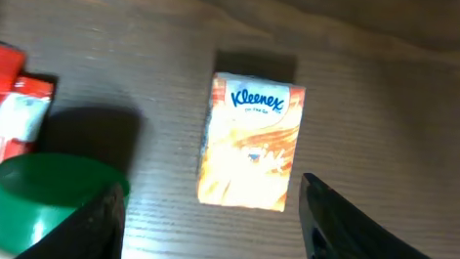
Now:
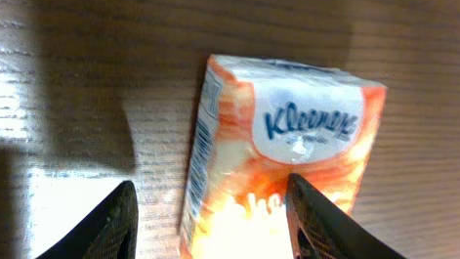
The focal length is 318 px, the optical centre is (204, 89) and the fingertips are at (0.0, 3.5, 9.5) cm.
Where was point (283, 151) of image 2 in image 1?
[244, 116]
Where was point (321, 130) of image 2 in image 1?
[263, 105]
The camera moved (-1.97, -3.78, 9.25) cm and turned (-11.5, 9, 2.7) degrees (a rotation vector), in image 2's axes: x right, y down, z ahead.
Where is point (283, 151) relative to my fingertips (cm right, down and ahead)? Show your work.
Match in image 1: (244, 116)
Lens distortion: small
Without the rotation = (244, 116) rotated by (11.5, -9, -2.7) degrees = (193, 51)
Disparity in y = 51 - 151 = -100 px
Pixels from centre = 51 - 89 = -38 px
Depth = (focal length · move down - pixels from centre · move ahead) / disparity = (318 · (-3.78) - (-38) · 9.25) / (-100) = (-1202.04 - (-351.5)) / (-100) = -850.54 / (-100) = 8.5 cm
Right of the camera = (x - centre x) · depth / focal length = (283 - 204) · 8.5 / 318 = 2.1 cm
Down from the camera = (y - centre y) · depth / focal length = (151 - 89) · 8.5 / 318 = 1.7 cm
Offset = (right, down, depth) - fingertips = (2.1, 1.7, 8.5) - (0.0, 3.5, 9.5) = (2.1, -1.8, -1.0) cm
If I closed now, would that point be between the fingertips? no
